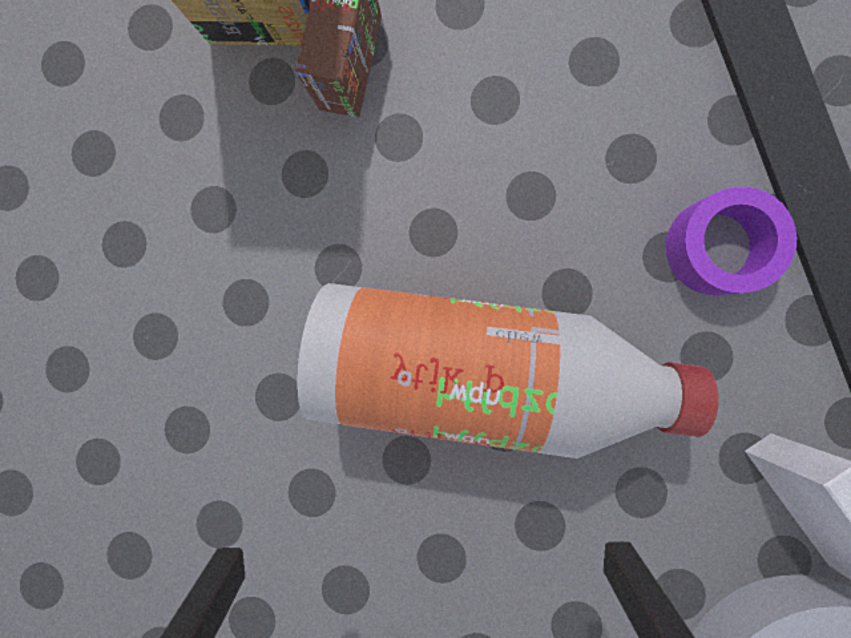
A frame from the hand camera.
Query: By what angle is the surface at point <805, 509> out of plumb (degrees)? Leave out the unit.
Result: 0
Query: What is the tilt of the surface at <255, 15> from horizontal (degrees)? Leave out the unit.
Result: 90
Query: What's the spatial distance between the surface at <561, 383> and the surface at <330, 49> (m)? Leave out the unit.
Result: 0.172
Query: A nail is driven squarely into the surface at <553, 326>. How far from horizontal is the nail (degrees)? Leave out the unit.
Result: 39
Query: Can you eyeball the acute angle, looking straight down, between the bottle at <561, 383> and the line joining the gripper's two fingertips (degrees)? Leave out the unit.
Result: 8
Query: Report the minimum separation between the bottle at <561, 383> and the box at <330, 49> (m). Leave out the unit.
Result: 0.089
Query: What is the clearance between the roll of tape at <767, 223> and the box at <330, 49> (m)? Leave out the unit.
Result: 0.167
